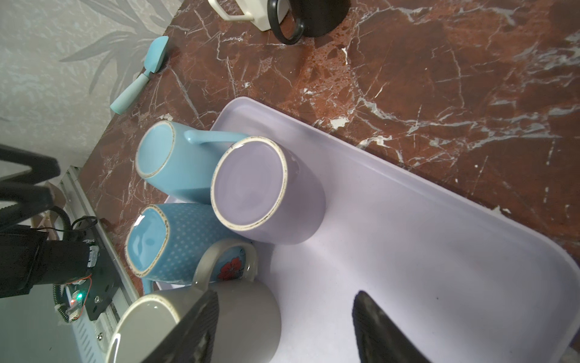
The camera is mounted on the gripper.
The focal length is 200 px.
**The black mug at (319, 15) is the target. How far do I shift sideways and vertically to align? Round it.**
Right 0.05 meters and up 0.15 meters.

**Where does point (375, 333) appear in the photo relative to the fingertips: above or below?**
Below.

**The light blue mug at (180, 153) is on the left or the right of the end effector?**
Left.

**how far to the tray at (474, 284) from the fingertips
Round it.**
0.16 meters.

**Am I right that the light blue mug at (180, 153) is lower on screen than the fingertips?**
No.

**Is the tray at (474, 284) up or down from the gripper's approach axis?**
Down.

